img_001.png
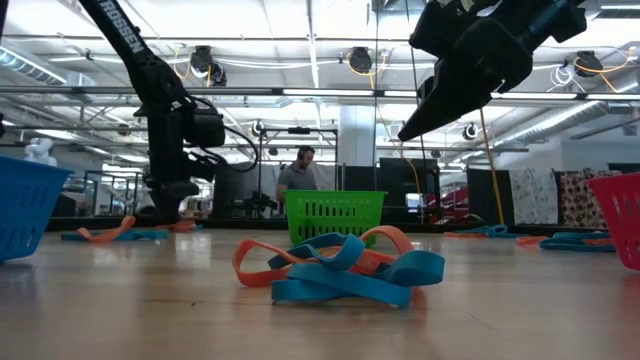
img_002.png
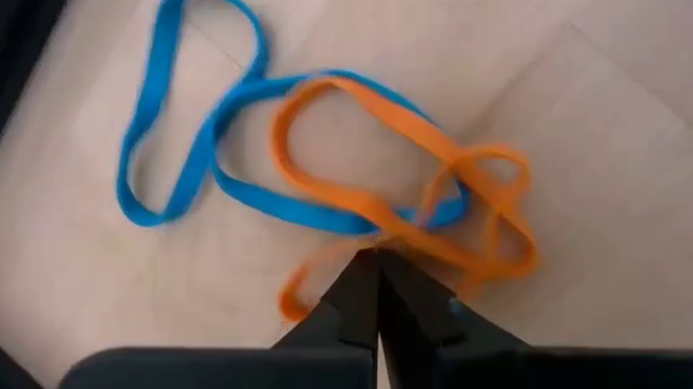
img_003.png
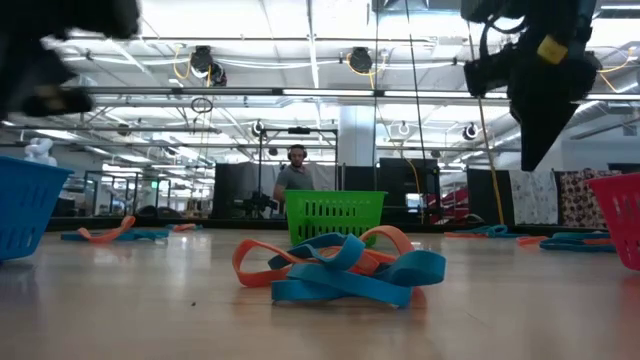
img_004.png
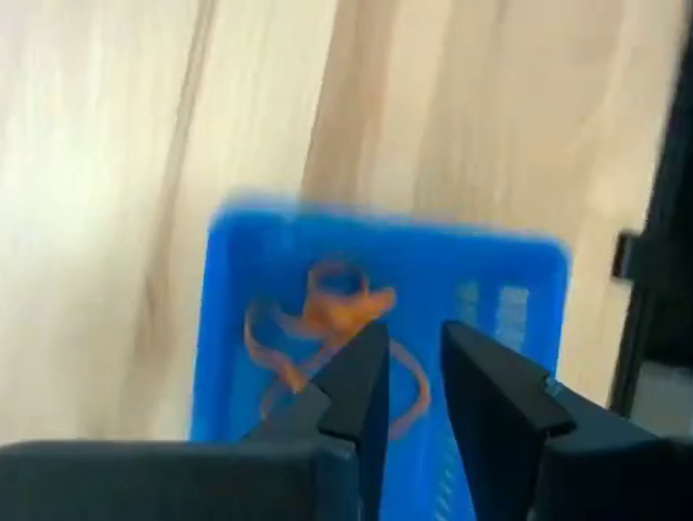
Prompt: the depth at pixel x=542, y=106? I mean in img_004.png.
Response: 0.212 m.

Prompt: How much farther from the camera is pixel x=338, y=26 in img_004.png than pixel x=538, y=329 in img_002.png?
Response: 0.079 m.

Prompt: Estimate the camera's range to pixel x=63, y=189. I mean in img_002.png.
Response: 0.121 m.

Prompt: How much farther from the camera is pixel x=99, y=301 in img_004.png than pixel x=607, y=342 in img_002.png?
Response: 0.062 m.

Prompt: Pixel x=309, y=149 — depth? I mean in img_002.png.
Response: 0.103 m.

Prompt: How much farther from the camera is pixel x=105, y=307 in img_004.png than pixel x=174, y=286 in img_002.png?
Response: 0.040 m.

